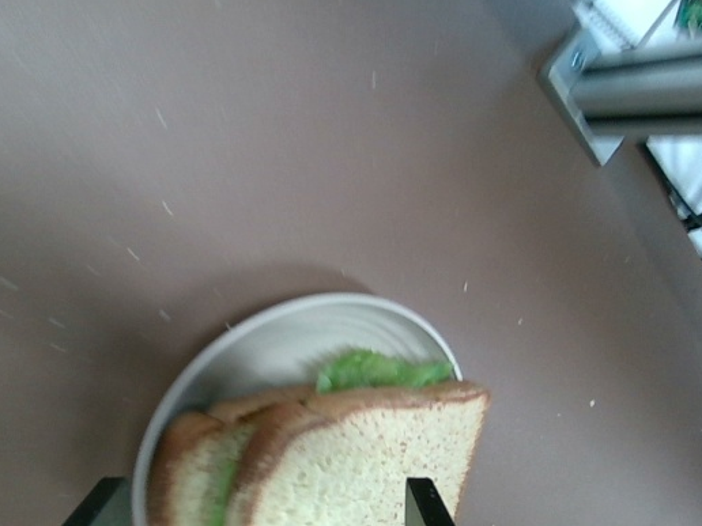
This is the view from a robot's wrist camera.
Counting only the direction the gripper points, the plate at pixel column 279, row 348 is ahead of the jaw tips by 12.2 cm.
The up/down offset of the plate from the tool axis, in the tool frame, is 2.2 cm up.
